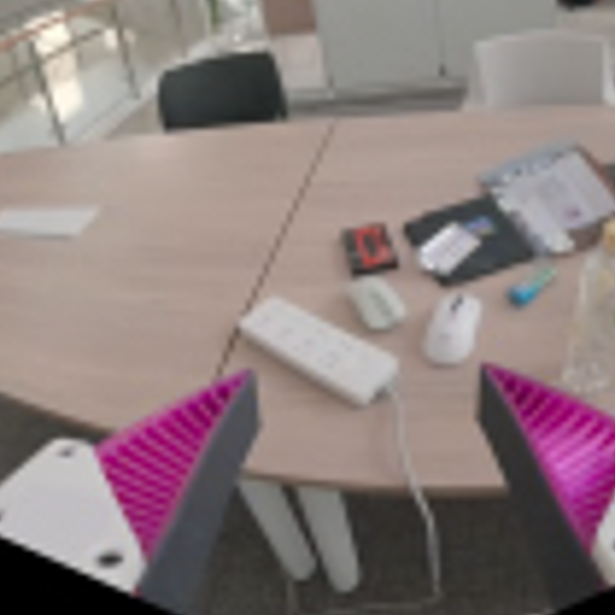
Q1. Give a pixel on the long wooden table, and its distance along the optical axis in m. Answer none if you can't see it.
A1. (120,260), 1.0 m

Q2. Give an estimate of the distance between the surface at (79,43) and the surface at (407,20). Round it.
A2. 2.6 m

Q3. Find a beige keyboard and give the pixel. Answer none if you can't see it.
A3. none

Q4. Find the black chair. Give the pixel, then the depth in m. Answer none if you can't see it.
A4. (225,90), 1.7 m

